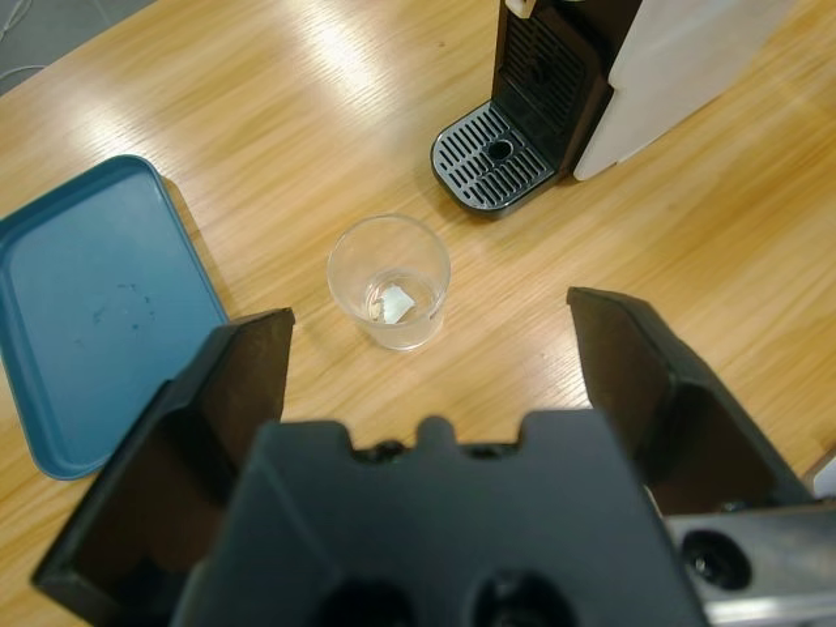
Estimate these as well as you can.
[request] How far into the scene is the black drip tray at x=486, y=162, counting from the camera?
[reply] The camera is 30.3 cm from the black drip tray at x=486, y=162.
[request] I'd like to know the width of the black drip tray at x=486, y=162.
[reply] About 7.2 cm, judging by the image.
